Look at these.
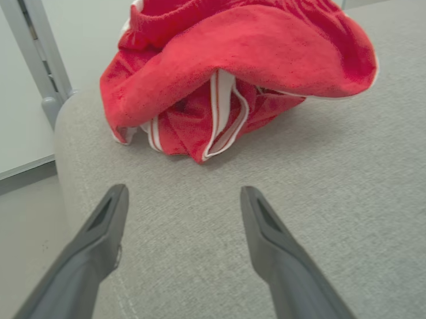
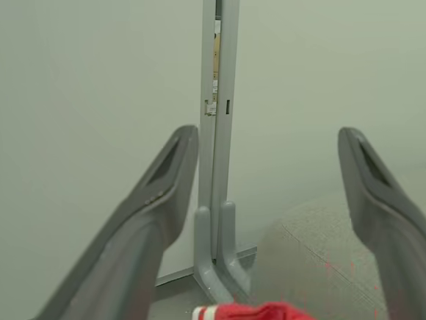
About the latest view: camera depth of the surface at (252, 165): 0.921 metres
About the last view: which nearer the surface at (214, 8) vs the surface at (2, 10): the surface at (2, 10)
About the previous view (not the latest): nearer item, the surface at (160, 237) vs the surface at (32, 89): the surface at (160, 237)
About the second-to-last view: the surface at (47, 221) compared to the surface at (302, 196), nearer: the surface at (302, 196)
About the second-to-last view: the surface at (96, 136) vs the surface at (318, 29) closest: the surface at (318, 29)
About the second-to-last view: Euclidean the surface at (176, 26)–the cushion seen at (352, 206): 0.200 metres
